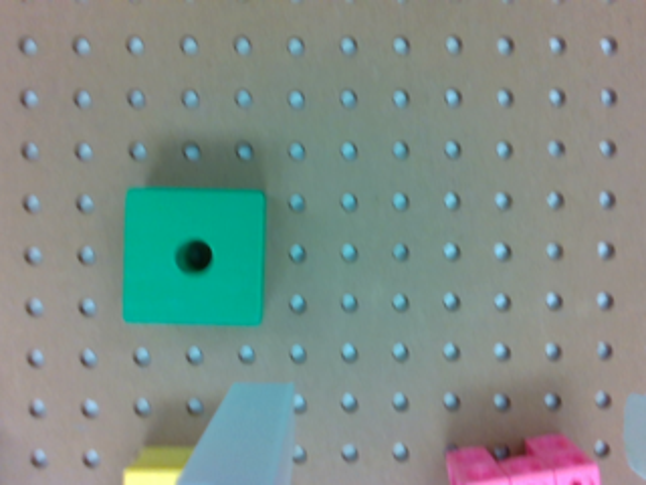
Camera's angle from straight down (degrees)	3
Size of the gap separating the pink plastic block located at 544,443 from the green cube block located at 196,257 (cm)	14.4
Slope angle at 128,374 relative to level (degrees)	0
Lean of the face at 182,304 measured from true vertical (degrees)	89
